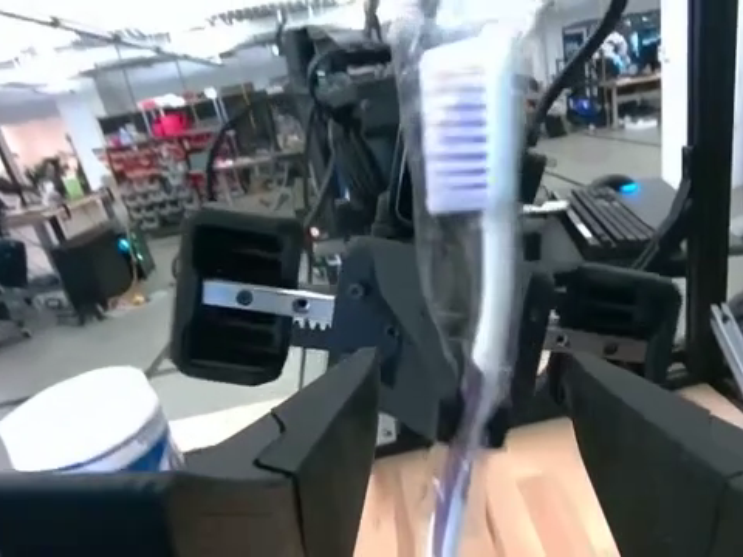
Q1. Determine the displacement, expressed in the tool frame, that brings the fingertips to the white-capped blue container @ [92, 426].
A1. Left by 28.9 centimeters, down by 19.4 centimeters, forward by 24.8 centimeters.

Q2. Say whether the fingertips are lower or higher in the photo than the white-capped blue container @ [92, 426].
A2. Higher.

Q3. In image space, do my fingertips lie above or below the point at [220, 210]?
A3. Below.

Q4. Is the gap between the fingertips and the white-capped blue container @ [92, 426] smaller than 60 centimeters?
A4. Yes.

